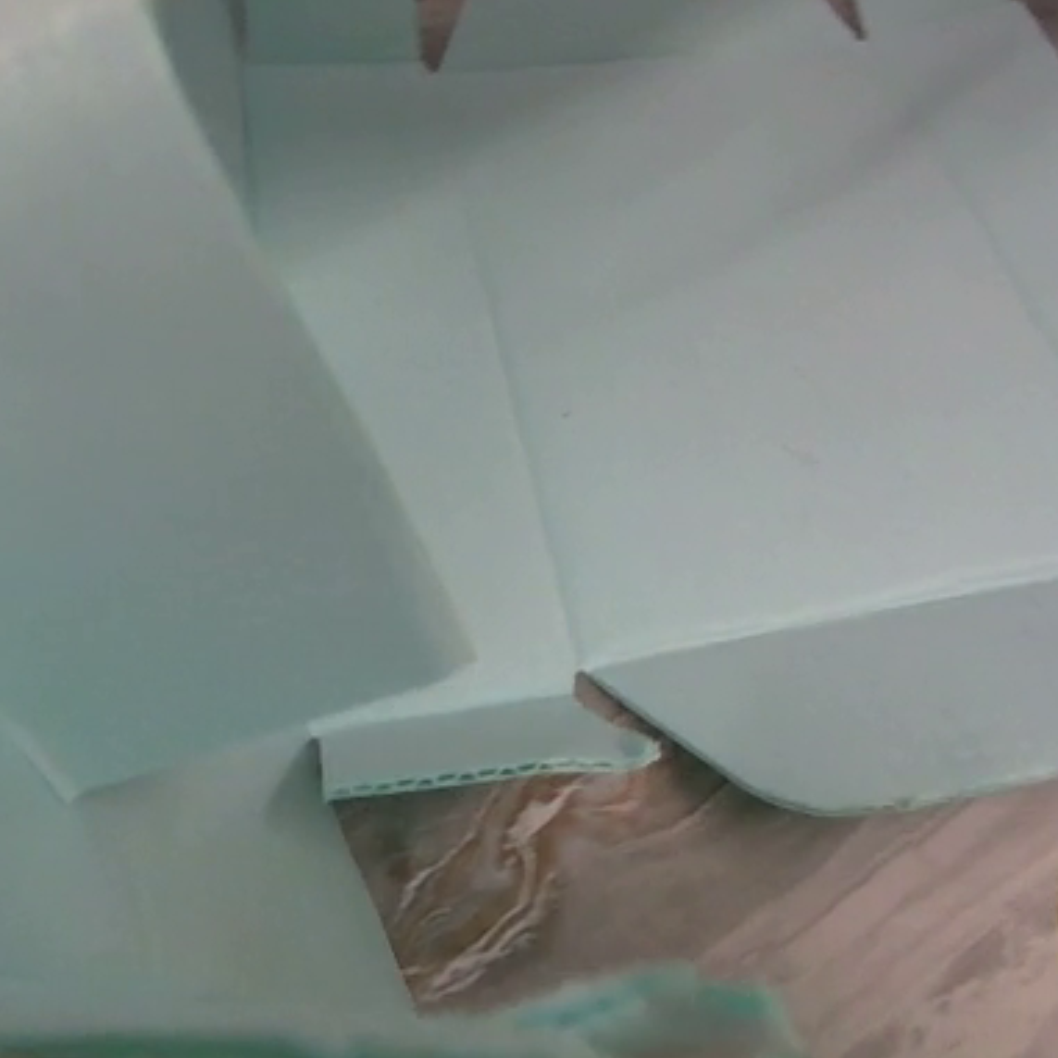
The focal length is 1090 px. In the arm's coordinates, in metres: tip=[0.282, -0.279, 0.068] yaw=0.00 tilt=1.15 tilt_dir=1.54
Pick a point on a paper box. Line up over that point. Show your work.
Paper box: pixel (795, 409)
Spot straight below the gripper: (572, 1023)
Offset right in the image ≈ 0.039 m
Offset up in the image ≈ 0.101 m
Image right, in the arm's axes = (cos(yaw), sin(yaw)) = (cos(0.00), sin(0.00)) = (1.000, 0.000)
Image up, in the arm's axes = (-sin(yaw), cos(yaw)) = (0.000, 1.000)
Move = offset right × image right + offset up × image up = 0.039 × (1.000, 0.000) + 0.101 × (0.000, 1.000) = (0.039, 0.101) m
Target = tip + move = (0.282, -0.279) + (0.039, 0.101) = (0.321, -0.178) m
Distance to move = √(0.039² + 0.101²) = 0.108 m
Lined up before moving (within 0.02 m)? 0.108 ≥ 0.02, so no
